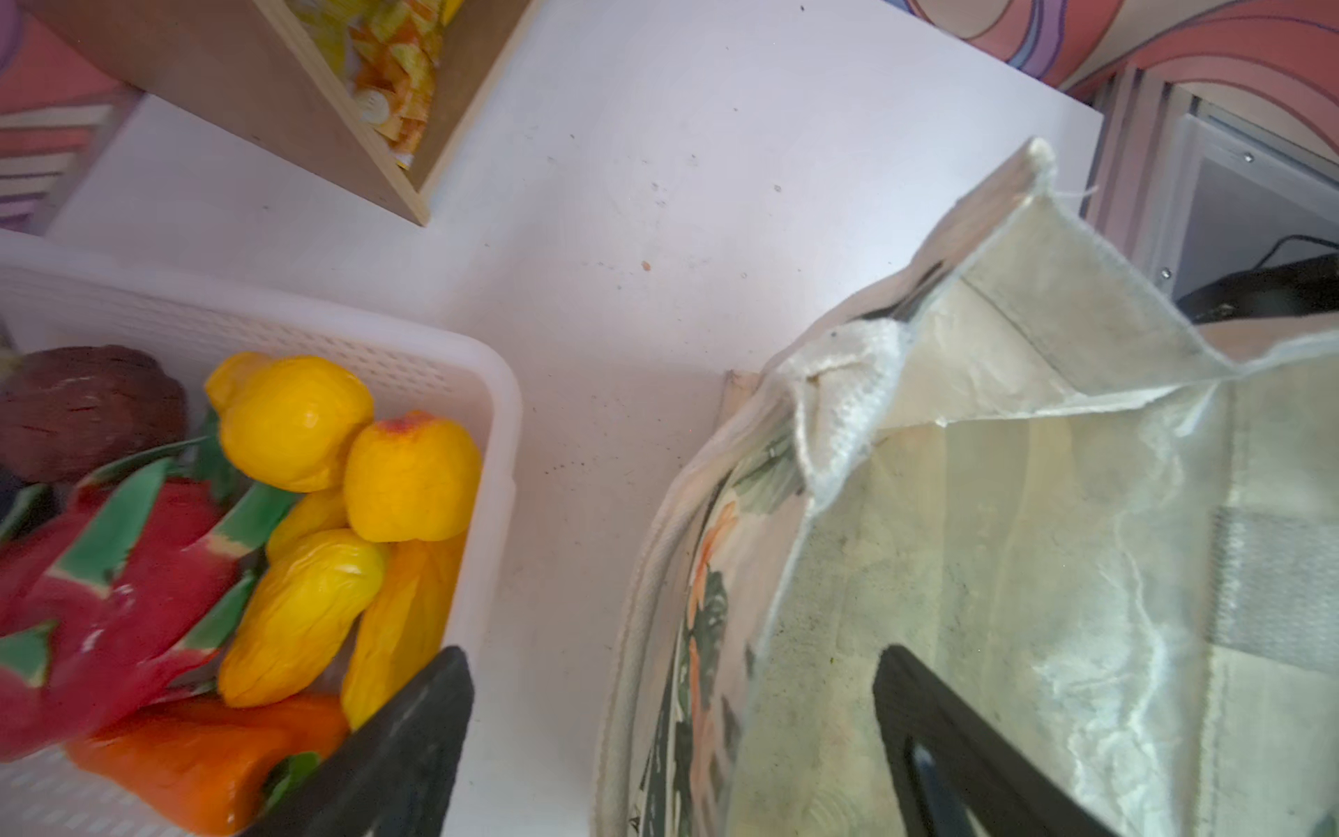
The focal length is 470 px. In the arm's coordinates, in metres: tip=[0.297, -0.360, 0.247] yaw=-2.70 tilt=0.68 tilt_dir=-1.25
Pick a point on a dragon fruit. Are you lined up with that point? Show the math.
Dragon fruit: at (127, 585)
Spot straight below the gripper: (635, 564)
Gap right in the picture ≈ -0.240 m
Gap up in the picture ≈ 0.003 m
Picture right, in the arm's axes = (cos(yaw), sin(yaw)) = (cos(-2.70), sin(-2.70)) = (-0.904, -0.427)
Picture up, in the arm's axes = (-sin(yaw), cos(yaw)) = (0.427, -0.904)
Move = gap right × picture right + gap up × picture up = -0.240 × (-0.904, -0.427) + 0.003 × (0.427, -0.904) = (0.218, 0.100) m
New position = tip + move = (0.297, -0.360) + (0.218, 0.100) = (0.515, -0.260) m
Length of the move = √(0.218² + 0.100²) = 0.240 m
Lined up (within 0.02 m)? 0.240 ≥ 0.02, so no
